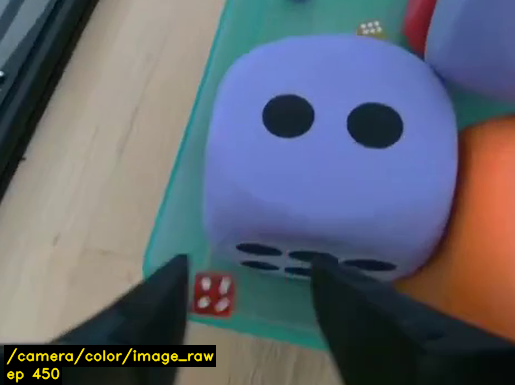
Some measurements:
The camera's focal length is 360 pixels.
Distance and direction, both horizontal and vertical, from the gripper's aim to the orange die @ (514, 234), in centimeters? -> right: 6.4 centimetres, up: 1.8 centimetres
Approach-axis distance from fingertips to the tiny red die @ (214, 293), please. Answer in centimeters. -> 0.9 centimetres
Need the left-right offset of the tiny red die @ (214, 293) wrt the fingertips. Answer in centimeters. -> left: 1.1 centimetres
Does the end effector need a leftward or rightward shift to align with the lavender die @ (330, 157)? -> right
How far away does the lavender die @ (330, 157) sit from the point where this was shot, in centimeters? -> 9.8 centimetres
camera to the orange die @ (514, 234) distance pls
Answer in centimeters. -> 8.8 centimetres
